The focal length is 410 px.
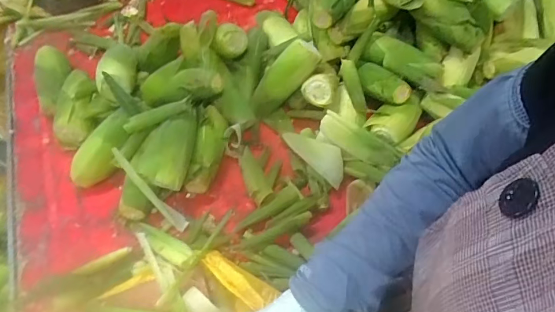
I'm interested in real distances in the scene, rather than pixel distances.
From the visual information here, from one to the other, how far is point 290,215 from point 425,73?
404 millimetres

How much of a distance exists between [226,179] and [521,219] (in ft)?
2.092

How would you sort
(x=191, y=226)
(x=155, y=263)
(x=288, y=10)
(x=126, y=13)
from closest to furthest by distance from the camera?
1. (x=155, y=263)
2. (x=191, y=226)
3. (x=288, y=10)
4. (x=126, y=13)

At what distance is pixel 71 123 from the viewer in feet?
2.788

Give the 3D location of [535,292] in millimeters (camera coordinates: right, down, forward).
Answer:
(127, 68, 201)

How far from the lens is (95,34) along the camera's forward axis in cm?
107.0

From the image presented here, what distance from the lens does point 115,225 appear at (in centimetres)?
74.8

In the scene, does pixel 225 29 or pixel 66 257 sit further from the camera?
pixel 225 29

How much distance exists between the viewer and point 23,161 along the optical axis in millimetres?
851

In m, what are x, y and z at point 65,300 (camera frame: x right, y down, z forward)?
(-0.330, 0.226, 0.645)

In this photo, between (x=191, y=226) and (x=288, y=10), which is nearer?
(x=191, y=226)

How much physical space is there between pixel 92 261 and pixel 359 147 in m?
0.511

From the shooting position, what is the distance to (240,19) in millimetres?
1096

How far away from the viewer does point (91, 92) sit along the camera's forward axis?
84.1 centimetres

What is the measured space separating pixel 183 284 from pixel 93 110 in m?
0.435

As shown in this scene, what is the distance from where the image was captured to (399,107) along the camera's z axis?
81.1 cm

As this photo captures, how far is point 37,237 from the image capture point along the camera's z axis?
2.362ft

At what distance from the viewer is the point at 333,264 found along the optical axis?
0.366 metres

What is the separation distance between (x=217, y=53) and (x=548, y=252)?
73.4cm

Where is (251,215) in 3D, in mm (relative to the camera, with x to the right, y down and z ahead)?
(-46, 106, 733)

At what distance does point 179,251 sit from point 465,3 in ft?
2.367

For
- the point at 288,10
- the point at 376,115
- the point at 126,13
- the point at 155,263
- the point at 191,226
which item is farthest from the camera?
the point at 126,13
